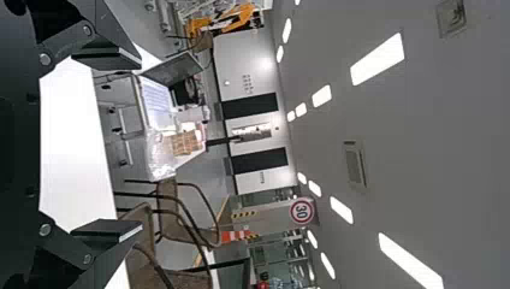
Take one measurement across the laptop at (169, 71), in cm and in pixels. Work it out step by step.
Physical span ≈ 22.7 cm
Edges: (152, 80), (196, 59)
Span in pixels = √((196 − 152)² + (80 − 59)²) = 49 px
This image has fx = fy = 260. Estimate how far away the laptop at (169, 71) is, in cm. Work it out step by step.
Distance = focal length × physical span / span in pixels = 260 × 22.7 / 49 = 120.4 cm
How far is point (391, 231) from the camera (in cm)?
343.4
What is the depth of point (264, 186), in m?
10.158
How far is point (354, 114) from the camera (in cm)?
398.8
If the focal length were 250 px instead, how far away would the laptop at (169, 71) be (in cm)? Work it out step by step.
Distance = focal length × physical span / span in pixels = 250 × 22.7 / 49 = 115.8 cm
